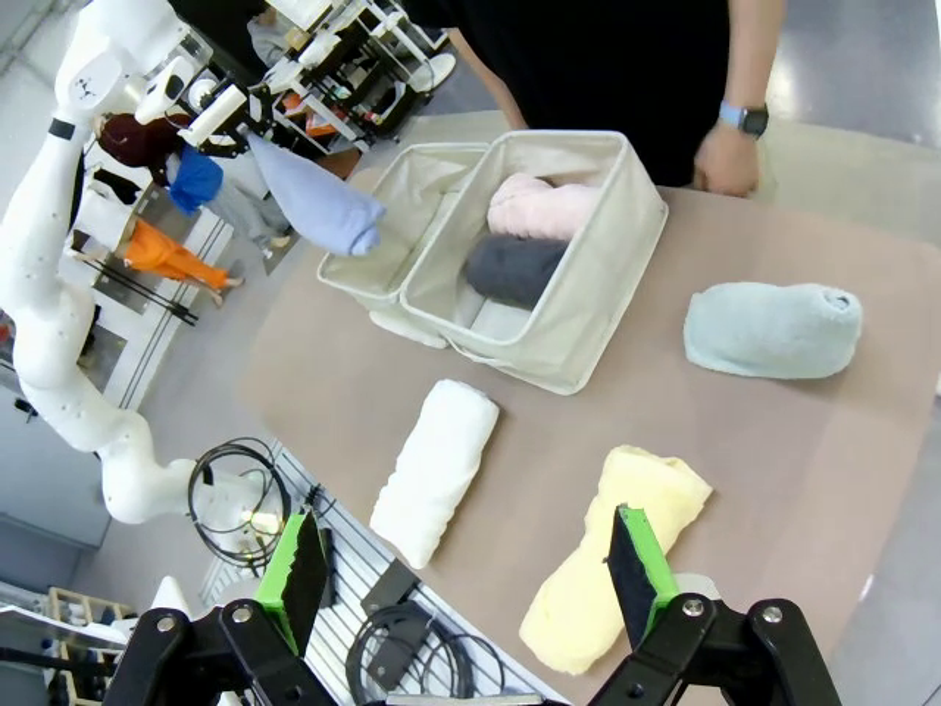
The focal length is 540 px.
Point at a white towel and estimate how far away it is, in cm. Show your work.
Pixel: (438, 459)
Endpoints: (395, 548), (474, 388)
Size in pixels = sqrt((474 - 395)^2 + (548 - 388)^2) = 178 px
Physical size ≈ 21.1 cm
Depth = focal length * physical size / size in pixels = 540 * 21.1 / 178 = 64.0 cm
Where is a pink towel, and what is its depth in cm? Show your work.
Pixel: (527, 206)
Endpoints: (537, 237), (547, 185)
Size in pixels = sqrt((547 - 537)^2 + (237 - 185)^2) = 53 px
Physical size ≈ 6.5 cm
Depth = focal length * physical size / size in pixels = 540 * 6.5 / 53 = 66.2 cm
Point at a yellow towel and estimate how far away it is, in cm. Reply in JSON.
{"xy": [574, 621], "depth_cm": 44.0}
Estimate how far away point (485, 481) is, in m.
0.64
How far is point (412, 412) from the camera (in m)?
0.76
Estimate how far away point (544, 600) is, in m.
0.48
